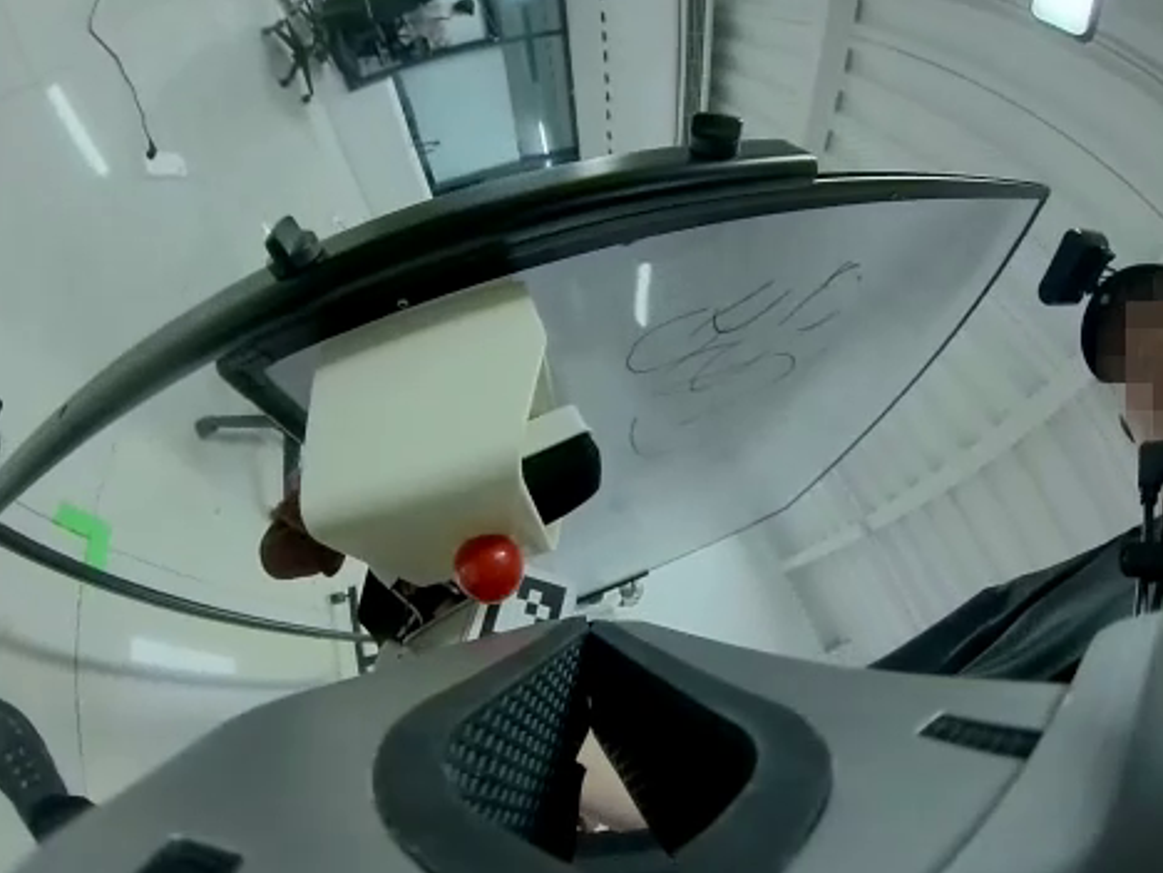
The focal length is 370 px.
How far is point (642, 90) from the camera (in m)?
2.923
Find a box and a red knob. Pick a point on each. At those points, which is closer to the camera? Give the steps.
Box: pixel (413, 434), depth ≈ 12.7 cm
Red knob: pixel (488, 568), depth ≈ 14.9 cm
Comparison: 12.7 < 14.9
Closer: box
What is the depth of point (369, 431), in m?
0.128
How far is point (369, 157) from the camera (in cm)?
259.0
